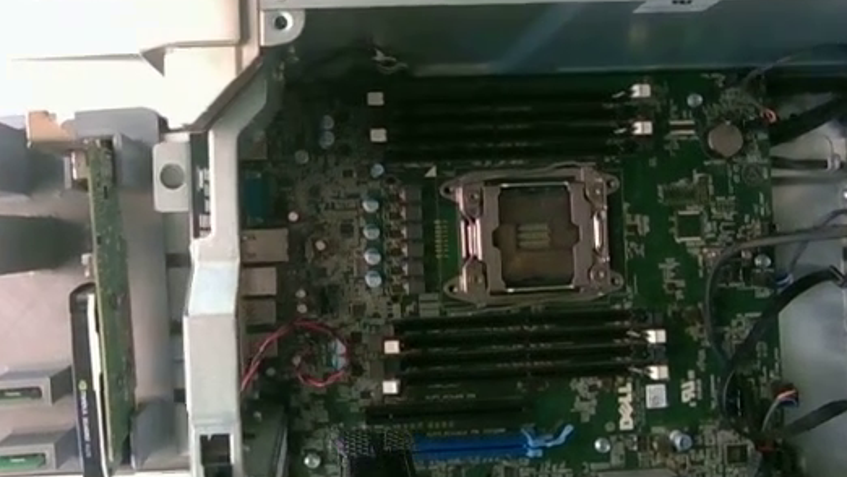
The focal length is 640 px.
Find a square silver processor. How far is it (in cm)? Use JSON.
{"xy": [533, 224], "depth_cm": 36.0}
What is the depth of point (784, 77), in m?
0.36
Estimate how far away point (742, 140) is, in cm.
36.0
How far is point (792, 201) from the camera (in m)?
0.38
